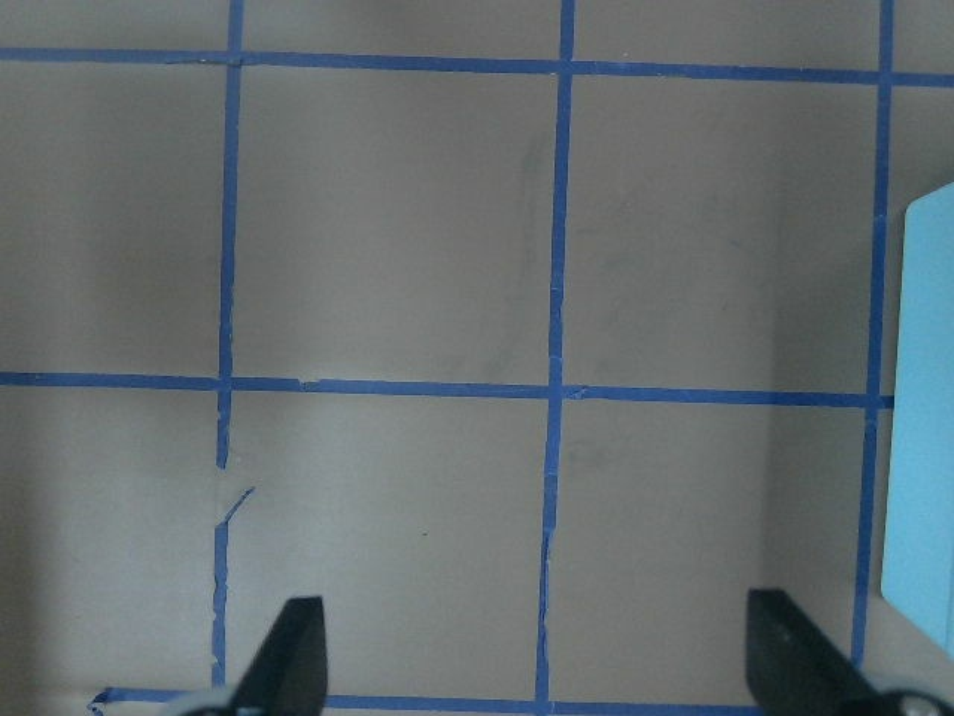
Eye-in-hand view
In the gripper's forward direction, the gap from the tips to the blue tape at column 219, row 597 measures 0.348 m.
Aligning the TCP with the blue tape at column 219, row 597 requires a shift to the left.
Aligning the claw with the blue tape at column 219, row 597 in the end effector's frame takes 0.210 m left and 0.155 m down.
